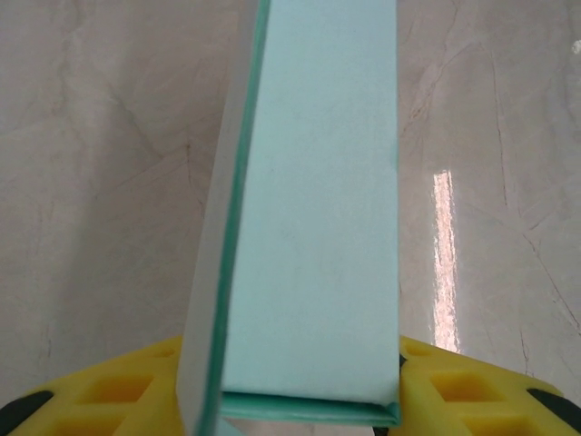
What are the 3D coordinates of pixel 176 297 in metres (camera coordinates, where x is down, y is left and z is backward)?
(0.040, 0.056, -0.183)

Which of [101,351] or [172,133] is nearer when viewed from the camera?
[101,351]

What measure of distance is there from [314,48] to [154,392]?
0.259ft

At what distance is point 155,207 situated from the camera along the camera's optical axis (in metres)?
0.20

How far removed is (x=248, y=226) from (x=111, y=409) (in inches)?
1.49

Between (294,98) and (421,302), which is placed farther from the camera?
(421,302)

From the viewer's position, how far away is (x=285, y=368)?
61 mm

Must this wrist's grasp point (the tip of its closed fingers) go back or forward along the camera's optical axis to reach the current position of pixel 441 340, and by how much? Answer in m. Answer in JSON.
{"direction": "forward", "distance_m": 0.088}

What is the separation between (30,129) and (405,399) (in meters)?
0.24

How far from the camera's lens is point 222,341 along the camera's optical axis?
61 millimetres

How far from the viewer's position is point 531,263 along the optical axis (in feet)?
0.64

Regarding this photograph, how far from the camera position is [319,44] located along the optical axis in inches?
3.29

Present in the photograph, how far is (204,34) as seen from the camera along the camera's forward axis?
0.758 feet

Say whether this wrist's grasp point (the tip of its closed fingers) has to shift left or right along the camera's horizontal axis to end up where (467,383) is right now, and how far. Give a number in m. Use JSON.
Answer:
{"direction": "right", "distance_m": 0.035}

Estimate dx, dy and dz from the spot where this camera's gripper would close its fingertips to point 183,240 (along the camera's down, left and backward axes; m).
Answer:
(-0.024, 0.055, -0.099)

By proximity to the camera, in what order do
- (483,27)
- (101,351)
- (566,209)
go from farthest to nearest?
(483,27)
(566,209)
(101,351)

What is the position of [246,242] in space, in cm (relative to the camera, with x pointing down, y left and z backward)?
(0.4, 0.7, -6.6)

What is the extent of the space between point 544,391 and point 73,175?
0.731 ft

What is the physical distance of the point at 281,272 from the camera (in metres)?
0.07

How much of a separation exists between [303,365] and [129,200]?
0.545 ft

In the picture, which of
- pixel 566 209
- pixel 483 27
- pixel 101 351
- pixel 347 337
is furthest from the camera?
pixel 483 27

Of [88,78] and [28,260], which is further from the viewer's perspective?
[88,78]

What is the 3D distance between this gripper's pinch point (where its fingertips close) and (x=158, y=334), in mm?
109

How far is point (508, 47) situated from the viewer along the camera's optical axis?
9.27 inches

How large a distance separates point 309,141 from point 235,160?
16 mm

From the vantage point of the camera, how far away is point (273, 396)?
0.06 meters

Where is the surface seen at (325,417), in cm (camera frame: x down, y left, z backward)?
(3.4, -0.7, -6.1)
